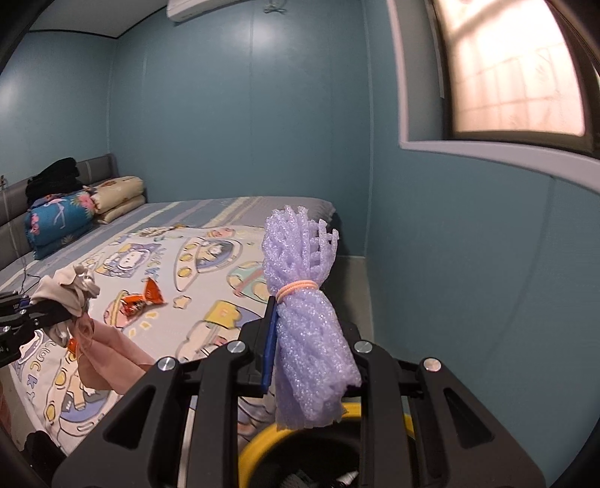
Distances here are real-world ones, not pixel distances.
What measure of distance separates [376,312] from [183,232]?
103.1 cm

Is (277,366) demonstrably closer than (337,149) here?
Yes

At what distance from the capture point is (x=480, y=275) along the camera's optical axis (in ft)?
0.815

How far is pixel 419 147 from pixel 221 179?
5.140 feet

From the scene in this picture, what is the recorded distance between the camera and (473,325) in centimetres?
24.5

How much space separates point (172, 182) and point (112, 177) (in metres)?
0.939

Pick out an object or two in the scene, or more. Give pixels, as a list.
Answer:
- yellow-rimmed bin [255,450]

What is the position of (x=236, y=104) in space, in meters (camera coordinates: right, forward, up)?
(-0.477, 1.463, 1.054)

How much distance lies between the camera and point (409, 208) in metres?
0.644

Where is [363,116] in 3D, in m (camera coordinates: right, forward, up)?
(0.430, 1.357, 0.870)

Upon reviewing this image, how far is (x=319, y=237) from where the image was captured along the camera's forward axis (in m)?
0.138

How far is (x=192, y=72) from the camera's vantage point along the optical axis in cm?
137.8

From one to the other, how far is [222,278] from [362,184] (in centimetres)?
127.5

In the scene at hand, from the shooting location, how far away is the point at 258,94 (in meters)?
1.412

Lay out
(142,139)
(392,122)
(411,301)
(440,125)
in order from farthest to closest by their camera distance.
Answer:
(142,139) → (392,122) → (440,125) → (411,301)

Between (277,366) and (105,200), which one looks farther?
(105,200)

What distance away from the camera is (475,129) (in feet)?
1.477

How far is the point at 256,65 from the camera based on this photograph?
1314 millimetres
